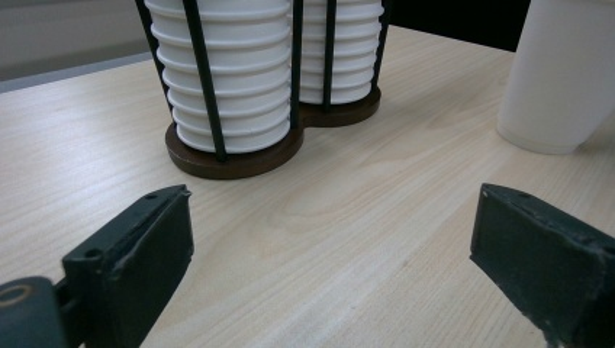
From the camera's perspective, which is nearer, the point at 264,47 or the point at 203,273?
the point at 203,273

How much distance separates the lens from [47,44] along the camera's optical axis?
1216mm

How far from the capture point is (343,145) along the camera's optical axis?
249 millimetres

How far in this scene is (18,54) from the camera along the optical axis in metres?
1.18

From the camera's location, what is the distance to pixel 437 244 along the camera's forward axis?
0.17 metres

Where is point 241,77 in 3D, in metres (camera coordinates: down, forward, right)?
(-0.057, 0.185, -0.039)

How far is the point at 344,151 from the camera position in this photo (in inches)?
9.56

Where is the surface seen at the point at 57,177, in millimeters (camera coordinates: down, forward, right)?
(2, 217, -174)

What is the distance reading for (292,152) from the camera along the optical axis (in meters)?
0.23

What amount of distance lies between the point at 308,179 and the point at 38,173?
0.624 ft

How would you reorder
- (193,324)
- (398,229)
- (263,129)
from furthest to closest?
(263,129) > (398,229) > (193,324)

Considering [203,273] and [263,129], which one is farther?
[263,129]

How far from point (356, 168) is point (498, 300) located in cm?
11.5

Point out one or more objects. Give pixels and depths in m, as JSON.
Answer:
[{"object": "cup", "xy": [563, 71], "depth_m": 0.211}, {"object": "stacks", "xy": [224, 80], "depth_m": 0.183}]

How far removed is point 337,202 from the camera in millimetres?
199

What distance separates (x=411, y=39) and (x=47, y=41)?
1414 millimetres

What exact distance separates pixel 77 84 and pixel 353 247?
357 mm

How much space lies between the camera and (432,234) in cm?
18.0
